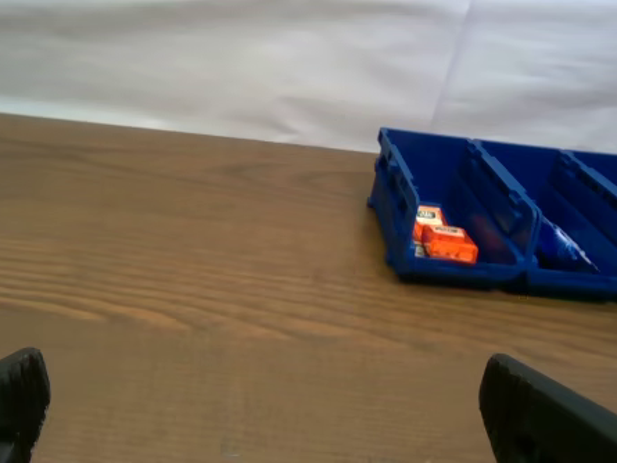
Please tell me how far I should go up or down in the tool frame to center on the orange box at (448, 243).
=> Down 113 millimeters
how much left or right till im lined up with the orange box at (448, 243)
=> Right 144 millimeters
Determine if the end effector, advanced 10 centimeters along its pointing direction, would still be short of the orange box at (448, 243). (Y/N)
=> Y
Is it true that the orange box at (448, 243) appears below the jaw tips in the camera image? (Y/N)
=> N
